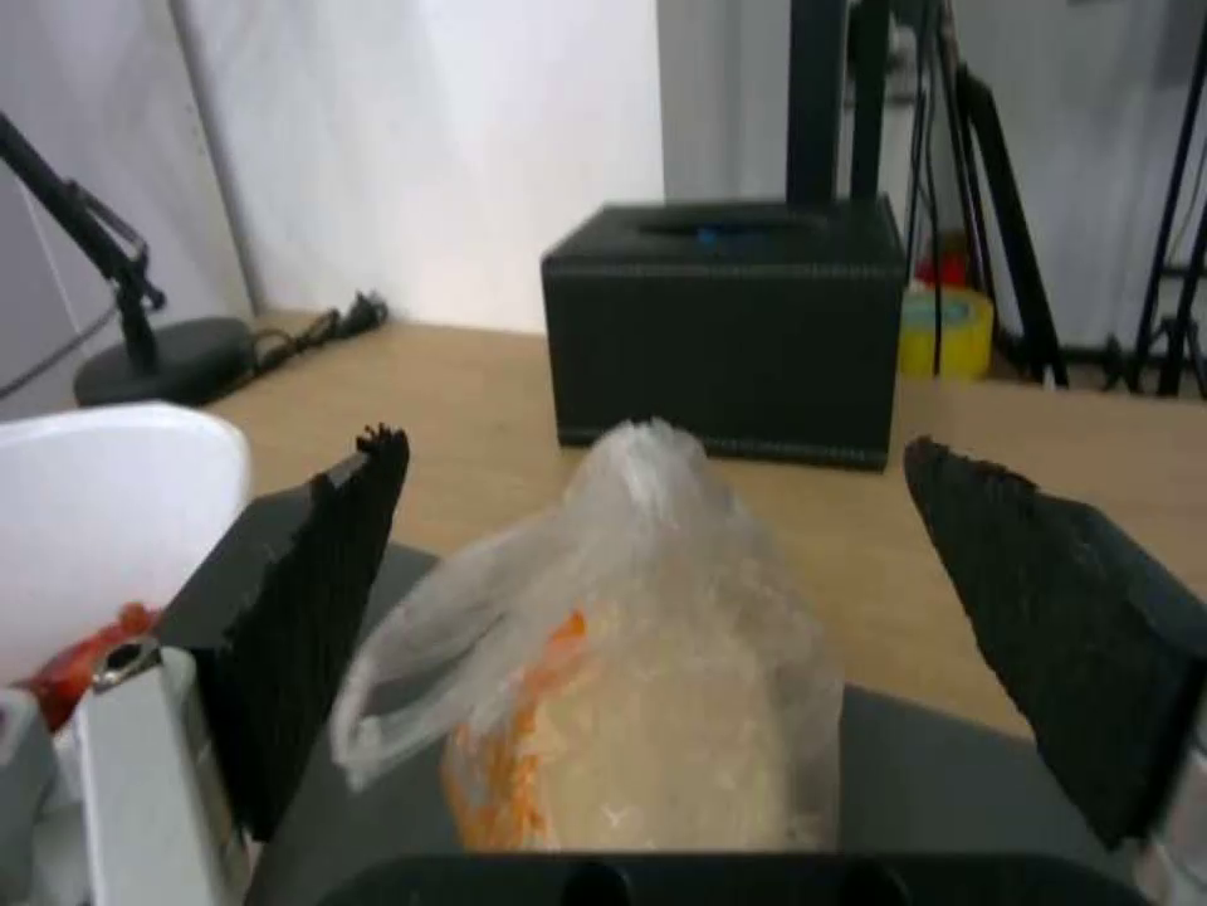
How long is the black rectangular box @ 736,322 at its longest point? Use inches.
7.6 in
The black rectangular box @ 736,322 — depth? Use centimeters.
33.3 cm
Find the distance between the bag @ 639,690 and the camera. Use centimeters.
12.5 cm
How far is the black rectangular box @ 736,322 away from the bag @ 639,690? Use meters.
0.236 m
